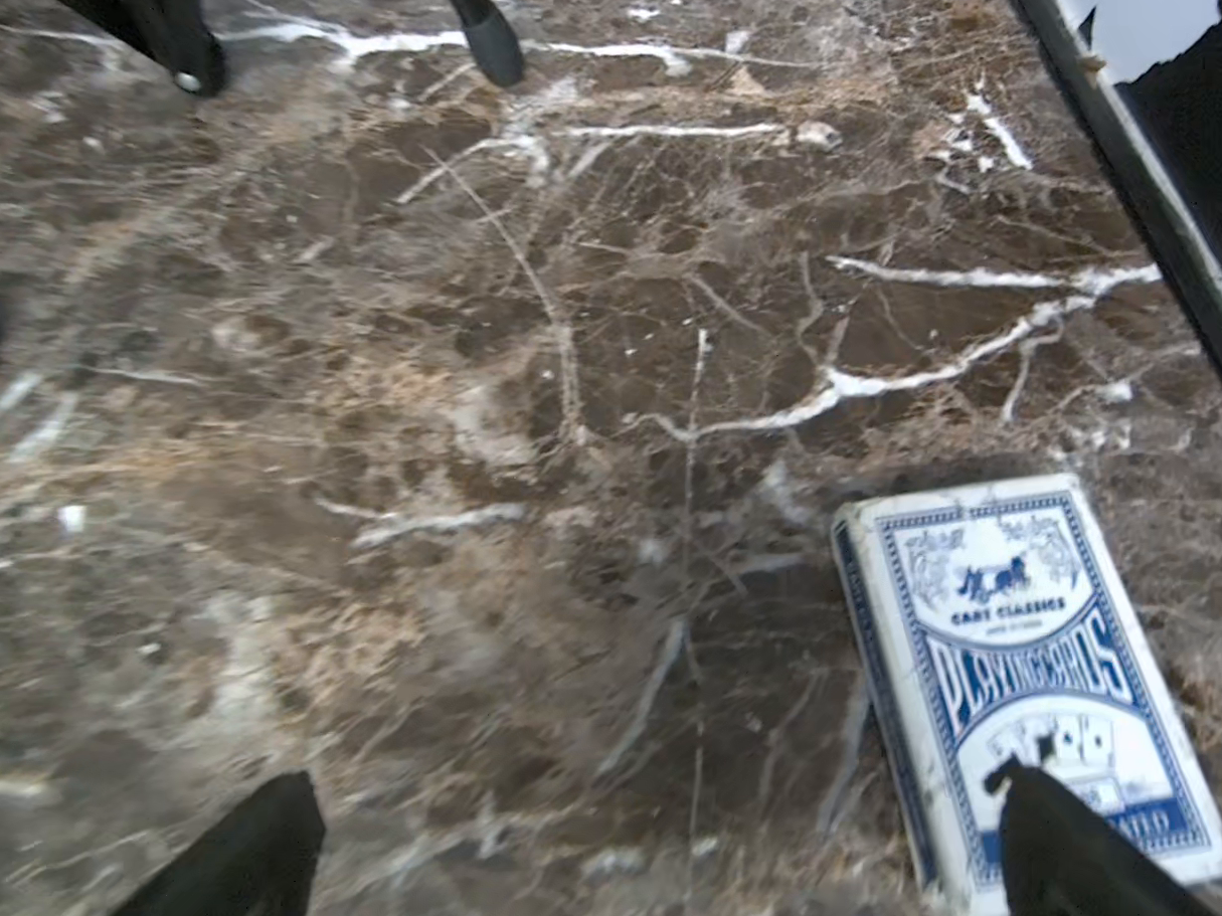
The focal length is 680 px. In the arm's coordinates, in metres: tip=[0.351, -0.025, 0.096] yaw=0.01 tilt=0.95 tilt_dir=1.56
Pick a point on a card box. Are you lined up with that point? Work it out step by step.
Card box: pixel (1032, 688)
Going straight down, the gripper lands at: (637, 807)
Error right in the picture ~ 0.097 m
Error up in the picture ~ 0.026 m
Picture right, in the arm's axes = (cos(yaw), sin(yaw)) = (cos(0.01), sin(0.01)) = (1.000, 0.010)
Picture up, in the arm's axes = (-sin(yaw), cos(yaw)) = (-0.010, 1.000)
Move = error right * picture right + error up * picture up = 0.097 * (1.000, 0.010) + 0.026 * (-0.010, 1.000) = (0.097, 0.027) m
Goal = tip + move = (0.351, -0.025) + (0.097, 0.027) = (0.448, 0.002) m
Length of the move = sqrt(0.097**2 + 0.027**2) = 0.101 m
Lined up (within 0.02 m)? 0.101 >= 0.02, so no
